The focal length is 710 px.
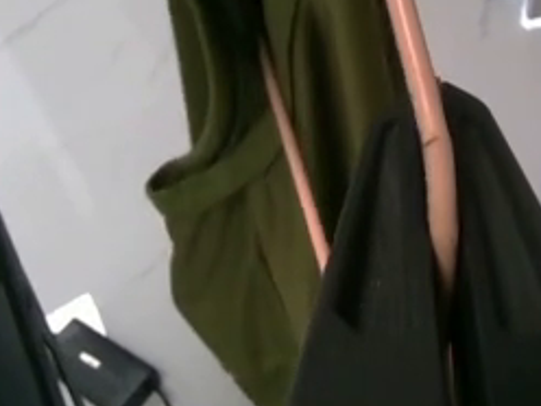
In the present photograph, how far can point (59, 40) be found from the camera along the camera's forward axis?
1916mm

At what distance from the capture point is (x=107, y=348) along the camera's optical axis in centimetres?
129.7

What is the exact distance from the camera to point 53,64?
1.856 meters

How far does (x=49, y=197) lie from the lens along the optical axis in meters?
1.593

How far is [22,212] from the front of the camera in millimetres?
1580

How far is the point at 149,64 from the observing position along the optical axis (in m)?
1.791

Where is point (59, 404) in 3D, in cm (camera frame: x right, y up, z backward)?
(-11.9, -11.5, -44.2)

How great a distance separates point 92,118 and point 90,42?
0.285 metres

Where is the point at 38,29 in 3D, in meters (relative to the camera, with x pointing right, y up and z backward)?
(-0.618, 0.471, -1.958)

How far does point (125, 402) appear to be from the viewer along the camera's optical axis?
1228mm

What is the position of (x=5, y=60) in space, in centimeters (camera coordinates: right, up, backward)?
(-67.9, 37.6, -190.3)

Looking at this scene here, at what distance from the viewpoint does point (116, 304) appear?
4.604 feet

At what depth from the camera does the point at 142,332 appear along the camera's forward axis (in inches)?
53.28
